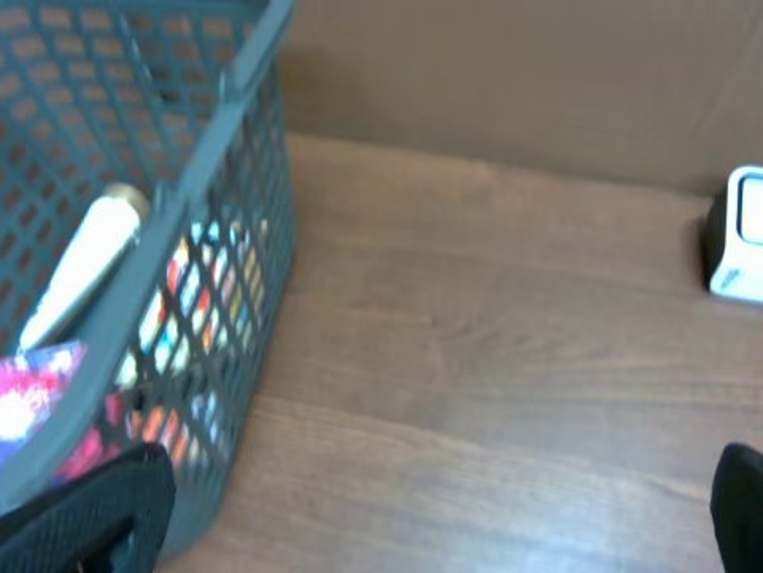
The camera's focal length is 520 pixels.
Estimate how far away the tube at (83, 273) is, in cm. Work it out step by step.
True size ~ 4.3 cm
Edges: (61, 259), (100, 283)
Size in the image = sqrt((100 - 61)**2 + (283 - 259)**2) = 46 px
Depth = focal length * true size / size in the image = 520 * 4.3 / 46 = 48.6 cm
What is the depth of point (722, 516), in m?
0.069
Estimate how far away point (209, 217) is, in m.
0.302
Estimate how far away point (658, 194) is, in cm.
65.9
